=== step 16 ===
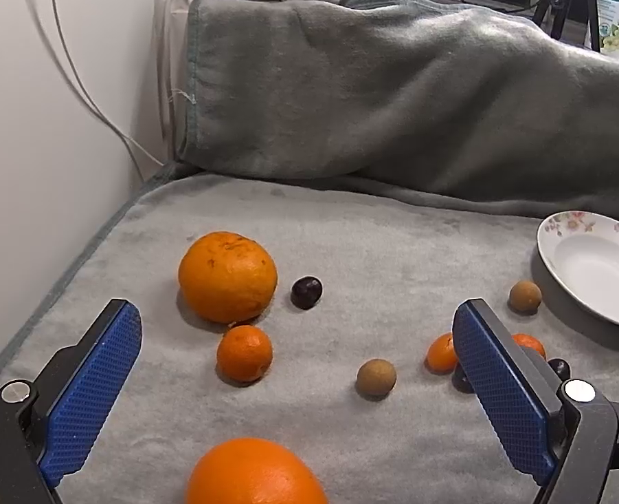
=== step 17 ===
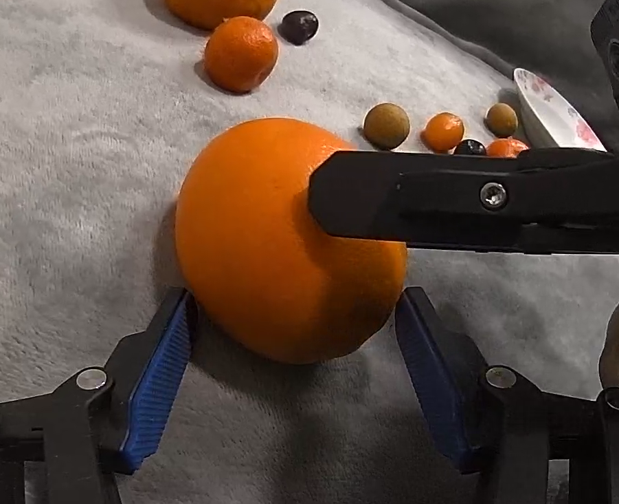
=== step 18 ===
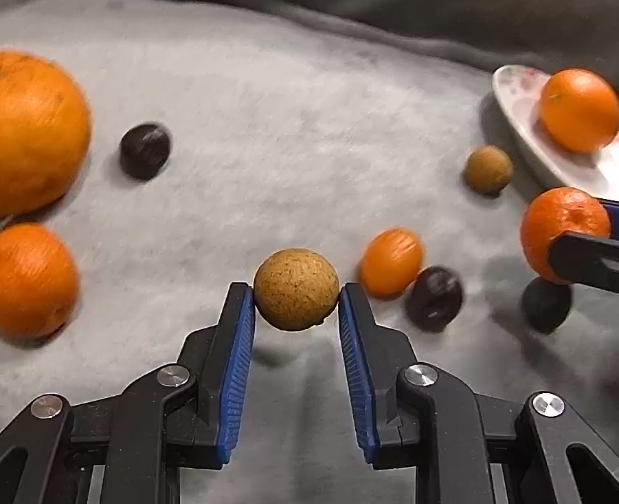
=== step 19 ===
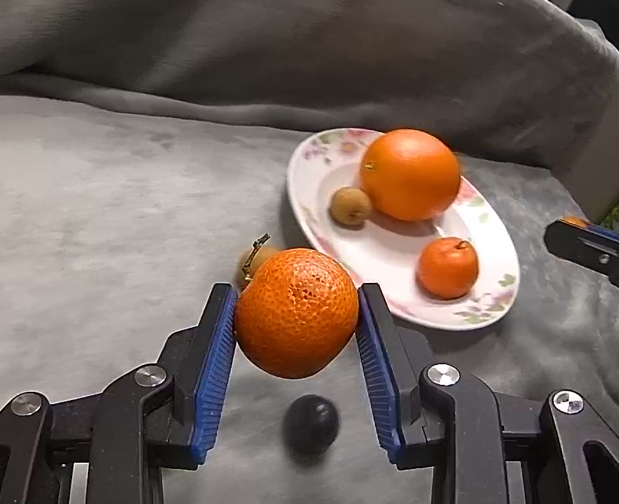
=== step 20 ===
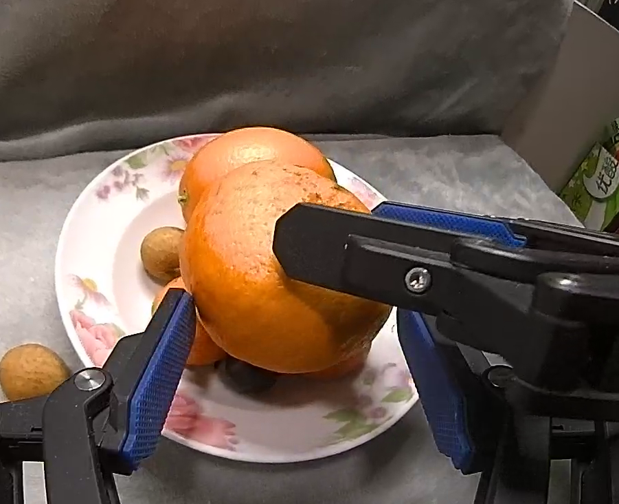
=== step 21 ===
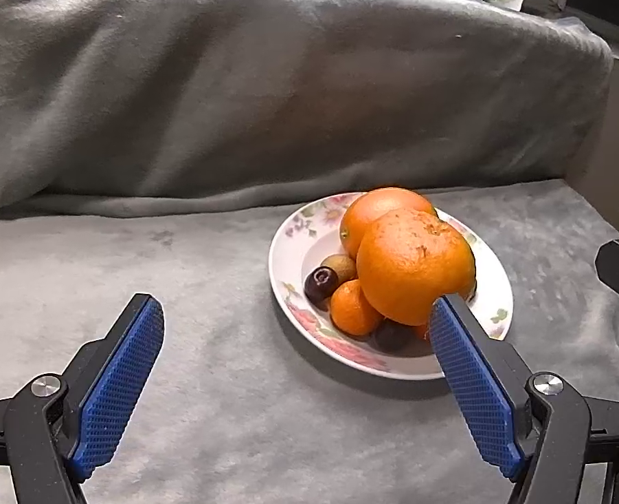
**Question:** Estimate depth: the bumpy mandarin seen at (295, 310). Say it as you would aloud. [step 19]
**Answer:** four inches

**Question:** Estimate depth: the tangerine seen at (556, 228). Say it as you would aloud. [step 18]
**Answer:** six inches

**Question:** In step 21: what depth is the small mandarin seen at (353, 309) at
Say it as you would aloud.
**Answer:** ten inches

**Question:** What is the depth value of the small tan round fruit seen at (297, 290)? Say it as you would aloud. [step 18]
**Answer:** four inches

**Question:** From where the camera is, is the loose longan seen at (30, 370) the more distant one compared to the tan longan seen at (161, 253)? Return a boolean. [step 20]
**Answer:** false

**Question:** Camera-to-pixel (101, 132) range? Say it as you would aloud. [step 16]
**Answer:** fourteen inches

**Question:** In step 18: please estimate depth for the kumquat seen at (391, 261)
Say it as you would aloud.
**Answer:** six inches

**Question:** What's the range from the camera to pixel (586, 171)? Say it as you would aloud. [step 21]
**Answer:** twenty-one inches

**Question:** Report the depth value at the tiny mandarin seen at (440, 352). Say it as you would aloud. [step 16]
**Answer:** eleven inches

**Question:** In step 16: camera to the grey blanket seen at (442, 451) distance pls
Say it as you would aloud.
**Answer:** nine inches

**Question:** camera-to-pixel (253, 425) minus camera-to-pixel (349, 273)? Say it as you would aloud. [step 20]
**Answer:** two inches

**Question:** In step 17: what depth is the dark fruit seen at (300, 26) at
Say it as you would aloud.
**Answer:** nine inches

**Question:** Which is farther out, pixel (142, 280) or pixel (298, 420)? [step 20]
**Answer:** pixel (142, 280)

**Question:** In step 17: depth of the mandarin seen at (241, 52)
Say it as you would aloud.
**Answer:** seven inches

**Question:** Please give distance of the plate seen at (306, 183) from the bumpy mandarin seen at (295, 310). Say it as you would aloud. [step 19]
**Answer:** seven inches

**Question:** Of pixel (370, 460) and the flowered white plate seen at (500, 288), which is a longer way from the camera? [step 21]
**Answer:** the flowered white plate seen at (500, 288)

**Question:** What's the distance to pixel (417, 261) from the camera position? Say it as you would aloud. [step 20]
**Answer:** three inches

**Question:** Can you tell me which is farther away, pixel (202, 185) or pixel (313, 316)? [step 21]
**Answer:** pixel (202, 185)

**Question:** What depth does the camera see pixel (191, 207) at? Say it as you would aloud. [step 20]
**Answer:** seven inches

